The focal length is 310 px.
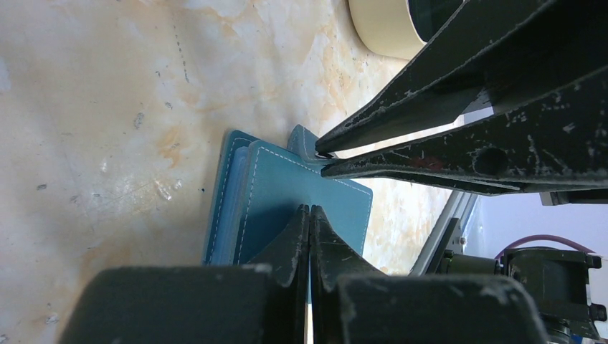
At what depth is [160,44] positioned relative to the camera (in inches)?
4.50

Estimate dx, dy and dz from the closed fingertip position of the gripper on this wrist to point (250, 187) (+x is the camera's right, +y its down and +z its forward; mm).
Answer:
(-24, -13, -23)

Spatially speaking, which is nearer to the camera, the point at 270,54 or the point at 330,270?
the point at 330,270

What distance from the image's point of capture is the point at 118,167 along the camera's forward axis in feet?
0.34

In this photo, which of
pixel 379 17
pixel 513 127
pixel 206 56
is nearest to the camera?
pixel 513 127

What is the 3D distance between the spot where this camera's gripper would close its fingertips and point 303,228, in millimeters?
39

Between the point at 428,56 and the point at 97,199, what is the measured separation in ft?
0.37

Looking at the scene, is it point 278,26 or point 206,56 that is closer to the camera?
point 206,56

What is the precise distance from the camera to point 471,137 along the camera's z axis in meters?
0.08

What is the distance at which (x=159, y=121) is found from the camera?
0.375 feet

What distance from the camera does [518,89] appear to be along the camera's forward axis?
10.4 centimetres

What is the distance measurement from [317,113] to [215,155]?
0.262ft

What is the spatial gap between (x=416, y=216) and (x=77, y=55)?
32.5 centimetres

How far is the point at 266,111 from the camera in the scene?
0.16 metres

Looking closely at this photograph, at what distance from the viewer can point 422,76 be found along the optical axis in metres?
0.10

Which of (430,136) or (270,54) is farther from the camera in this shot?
(270,54)

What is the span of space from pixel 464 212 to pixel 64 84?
560 mm

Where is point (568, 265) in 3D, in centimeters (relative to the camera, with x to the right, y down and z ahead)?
(25.5, 9.2, 30.1)

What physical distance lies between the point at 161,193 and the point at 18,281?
0.04 meters

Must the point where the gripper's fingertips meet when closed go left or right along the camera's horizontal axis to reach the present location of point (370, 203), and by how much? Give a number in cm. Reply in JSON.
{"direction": "right", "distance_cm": 3.9}

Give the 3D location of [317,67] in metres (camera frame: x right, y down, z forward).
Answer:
(0.006, -0.066, 0.194)

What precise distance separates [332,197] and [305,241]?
0.226 feet

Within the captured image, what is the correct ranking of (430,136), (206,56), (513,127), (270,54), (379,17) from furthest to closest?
(379,17)
(270,54)
(206,56)
(430,136)
(513,127)

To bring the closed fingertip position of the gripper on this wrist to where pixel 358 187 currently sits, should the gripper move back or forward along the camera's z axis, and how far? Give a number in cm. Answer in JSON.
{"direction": "forward", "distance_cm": 4.0}

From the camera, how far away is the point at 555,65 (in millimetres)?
87

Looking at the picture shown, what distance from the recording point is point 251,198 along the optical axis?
0.414 feet

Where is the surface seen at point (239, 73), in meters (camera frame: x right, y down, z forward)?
(-0.032, -0.046, 0.144)
